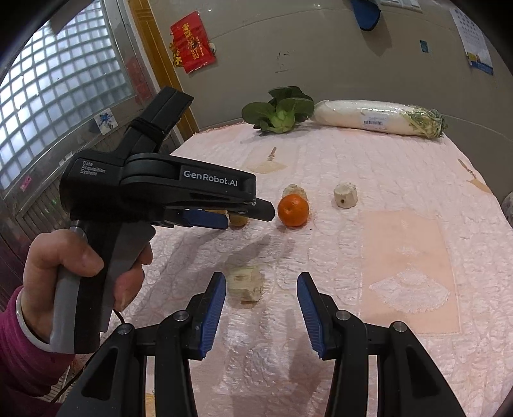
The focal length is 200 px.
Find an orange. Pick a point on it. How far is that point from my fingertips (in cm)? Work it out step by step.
Where the fingertips would meet: pixel (259, 282), depth ≈ 12.9 cm
Orange: pixel (292, 207), depth ≈ 20.1 cm
Forward = object depth - fingertip depth = 20.1 - 12.9 = 7.2 cm
Right of the fingertips ≈ 3.5 cm
Down from the fingertips ≈ -5.7 cm
Straight-line distance = √(forward² + right² + down²) = √(7.2² + 3.5² + (-5.7)²) = 9.8 cm
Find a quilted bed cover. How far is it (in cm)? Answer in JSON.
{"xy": [423, 251], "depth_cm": 14.1}
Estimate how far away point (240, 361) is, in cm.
12.8
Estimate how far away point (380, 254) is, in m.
0.159
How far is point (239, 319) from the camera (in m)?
0.157
